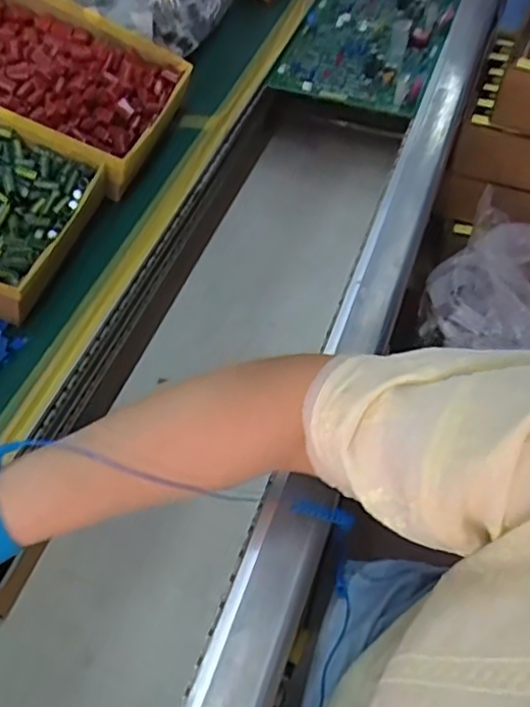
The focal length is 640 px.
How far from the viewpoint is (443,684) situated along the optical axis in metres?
0.29

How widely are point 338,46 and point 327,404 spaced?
2.159 feet

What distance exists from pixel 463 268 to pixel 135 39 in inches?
17.41

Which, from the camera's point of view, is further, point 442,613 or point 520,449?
point 442,613

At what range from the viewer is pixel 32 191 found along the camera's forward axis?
592mm

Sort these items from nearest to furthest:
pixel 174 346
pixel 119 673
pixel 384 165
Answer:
pixel 119 673 → pixel 174 346 → pixel 384 165

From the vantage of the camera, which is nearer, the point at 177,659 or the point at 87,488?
the point at 87,488

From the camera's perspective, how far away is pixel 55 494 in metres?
0.38

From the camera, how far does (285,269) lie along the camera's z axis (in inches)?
30.04

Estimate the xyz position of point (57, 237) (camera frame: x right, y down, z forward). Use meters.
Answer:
(-0.178, -0.099, 0.552)

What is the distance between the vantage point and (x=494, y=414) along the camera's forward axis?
305 mm

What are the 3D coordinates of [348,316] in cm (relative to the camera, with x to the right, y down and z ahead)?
(7.2, -3.1, 56.1)

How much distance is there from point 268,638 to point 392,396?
186mm

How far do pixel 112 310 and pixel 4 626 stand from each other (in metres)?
0.28

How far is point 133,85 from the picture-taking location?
0.69 metres

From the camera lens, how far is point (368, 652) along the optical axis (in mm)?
504

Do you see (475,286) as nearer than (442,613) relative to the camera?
No

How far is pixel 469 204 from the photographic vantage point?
0.89 m

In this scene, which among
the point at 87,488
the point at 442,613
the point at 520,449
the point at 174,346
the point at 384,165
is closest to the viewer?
the point at 520,449

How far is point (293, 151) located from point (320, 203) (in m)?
0.11

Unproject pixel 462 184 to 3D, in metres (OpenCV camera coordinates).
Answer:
(0.261, -0.223, 0.868)

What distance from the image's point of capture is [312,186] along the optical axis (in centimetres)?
84.5

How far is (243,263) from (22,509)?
0.45 metres
